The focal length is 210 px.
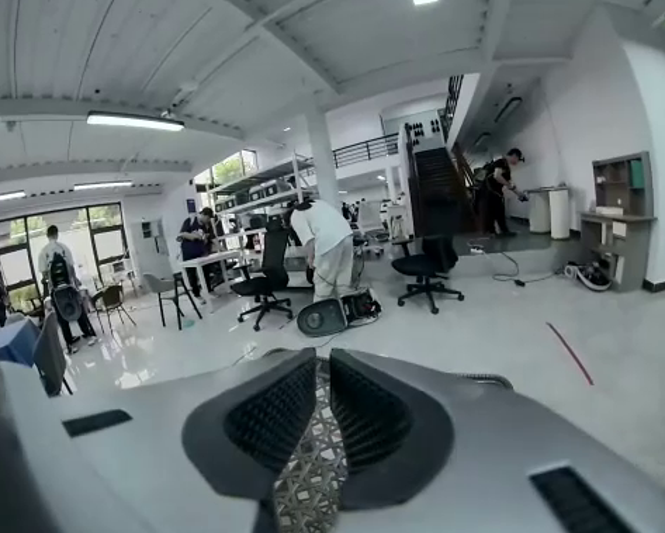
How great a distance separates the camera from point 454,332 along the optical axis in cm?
157.5

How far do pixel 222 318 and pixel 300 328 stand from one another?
1.349 meters

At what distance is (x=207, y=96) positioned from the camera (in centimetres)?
205.2

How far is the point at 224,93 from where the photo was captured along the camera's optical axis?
2.116 meters

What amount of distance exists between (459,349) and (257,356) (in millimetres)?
1570

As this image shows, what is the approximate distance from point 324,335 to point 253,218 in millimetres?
2187

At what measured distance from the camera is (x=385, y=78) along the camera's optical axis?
2166mm

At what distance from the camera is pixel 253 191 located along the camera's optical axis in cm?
306.2

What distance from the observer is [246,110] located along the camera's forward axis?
2.703 m

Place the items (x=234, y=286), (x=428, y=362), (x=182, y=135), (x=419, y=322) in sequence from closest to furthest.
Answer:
(x=428, y=362) < (x=419, y=322) < (x=234, y=286) < (x=182, y=135)

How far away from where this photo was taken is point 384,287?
9.092 ft

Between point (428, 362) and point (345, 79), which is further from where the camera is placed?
point (345, 79)

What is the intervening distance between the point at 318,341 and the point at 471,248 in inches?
99.88

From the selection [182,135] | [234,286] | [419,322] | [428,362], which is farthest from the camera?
[182,135]

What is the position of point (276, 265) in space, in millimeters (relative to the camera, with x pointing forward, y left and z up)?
(2353, 633, 12)

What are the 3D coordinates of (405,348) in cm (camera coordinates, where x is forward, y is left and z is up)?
(153.9, -55.2, -62.1)

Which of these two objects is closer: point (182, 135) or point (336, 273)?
point (336, 273)

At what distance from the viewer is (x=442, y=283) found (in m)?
2.354

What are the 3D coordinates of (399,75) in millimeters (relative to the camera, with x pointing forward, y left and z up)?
(2087, -908, 2458)

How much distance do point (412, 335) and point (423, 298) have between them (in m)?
0.709

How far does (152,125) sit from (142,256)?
428.3cm

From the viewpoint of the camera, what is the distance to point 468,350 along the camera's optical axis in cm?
134.0

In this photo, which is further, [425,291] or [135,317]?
[135,317]
